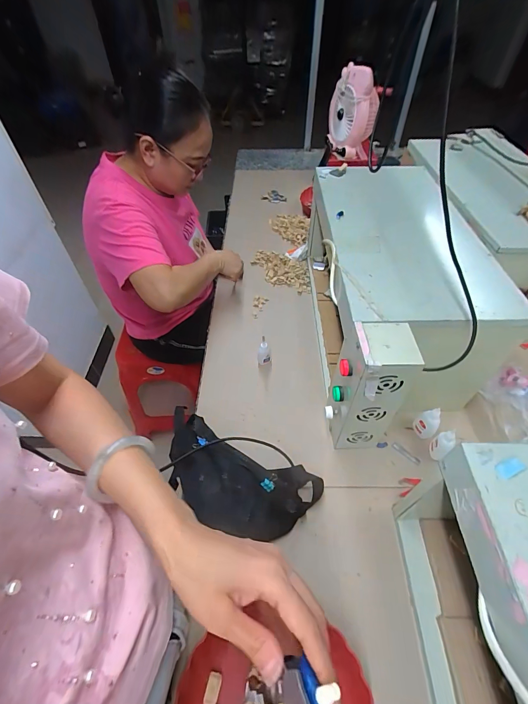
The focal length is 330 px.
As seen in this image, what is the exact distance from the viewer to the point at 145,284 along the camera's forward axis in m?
0.700

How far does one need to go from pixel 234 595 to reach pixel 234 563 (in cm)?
2.0

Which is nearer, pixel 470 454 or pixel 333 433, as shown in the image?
pixel 470 454

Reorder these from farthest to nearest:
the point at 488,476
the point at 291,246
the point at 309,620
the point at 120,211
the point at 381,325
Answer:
the point at 291,246 → the point at 120,211 → the point at 381,325 → the point at 488,476 → the point at 309,620

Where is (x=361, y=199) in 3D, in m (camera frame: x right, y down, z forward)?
(0.293, -0.458, 0.976)

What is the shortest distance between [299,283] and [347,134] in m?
1.059

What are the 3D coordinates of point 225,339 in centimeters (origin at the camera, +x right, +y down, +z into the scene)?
(-10.6, -3.4, 90.0)

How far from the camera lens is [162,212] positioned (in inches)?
34.46

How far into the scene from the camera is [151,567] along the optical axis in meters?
0.315

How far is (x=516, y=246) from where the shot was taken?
0.656 meters

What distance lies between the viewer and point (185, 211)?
972mm

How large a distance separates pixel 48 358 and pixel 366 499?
1.842 feet

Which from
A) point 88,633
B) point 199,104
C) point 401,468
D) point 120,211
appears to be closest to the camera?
point 88,633

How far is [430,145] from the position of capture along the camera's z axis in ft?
3.668

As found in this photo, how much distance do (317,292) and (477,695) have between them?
2.823ft

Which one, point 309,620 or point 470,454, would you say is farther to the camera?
point 470,454

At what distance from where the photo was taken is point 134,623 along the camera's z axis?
0.925 ft

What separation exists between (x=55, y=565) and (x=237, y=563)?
0.446 ft

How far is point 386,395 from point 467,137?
1035 mm

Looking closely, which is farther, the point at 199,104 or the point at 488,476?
the point at 199,104

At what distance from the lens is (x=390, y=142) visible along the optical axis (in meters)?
1.859

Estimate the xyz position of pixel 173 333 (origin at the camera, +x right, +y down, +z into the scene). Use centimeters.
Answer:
(-29.3, -6.0, 105.1)

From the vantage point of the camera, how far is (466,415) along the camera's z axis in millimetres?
721
